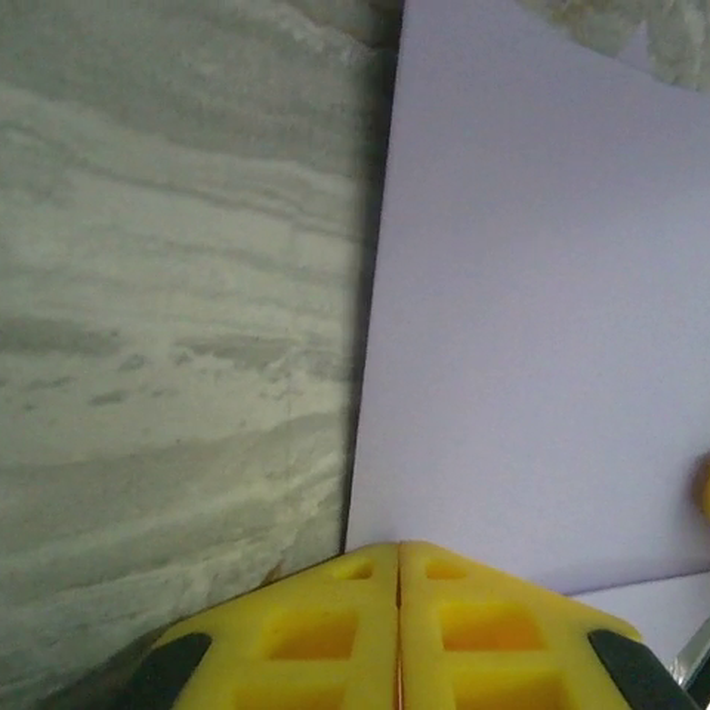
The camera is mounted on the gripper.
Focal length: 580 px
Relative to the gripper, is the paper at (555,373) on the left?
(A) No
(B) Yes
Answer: (A) No
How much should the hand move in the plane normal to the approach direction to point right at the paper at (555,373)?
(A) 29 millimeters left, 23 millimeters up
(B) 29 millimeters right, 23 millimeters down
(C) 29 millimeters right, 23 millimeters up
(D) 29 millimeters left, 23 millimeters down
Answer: (C) 29 millimeters right, 23 millimeters up
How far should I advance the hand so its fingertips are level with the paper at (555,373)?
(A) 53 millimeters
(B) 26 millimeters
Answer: (B) 26 millimeters
